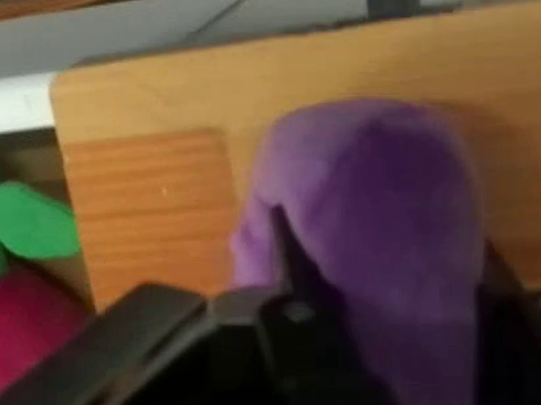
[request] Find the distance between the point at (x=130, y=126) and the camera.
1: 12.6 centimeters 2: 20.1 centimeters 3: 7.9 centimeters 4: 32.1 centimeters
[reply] 2
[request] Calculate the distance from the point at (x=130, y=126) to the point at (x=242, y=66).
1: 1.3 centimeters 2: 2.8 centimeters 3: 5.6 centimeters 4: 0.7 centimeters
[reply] 2
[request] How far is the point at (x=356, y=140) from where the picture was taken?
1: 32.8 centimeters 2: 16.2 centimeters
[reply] 2
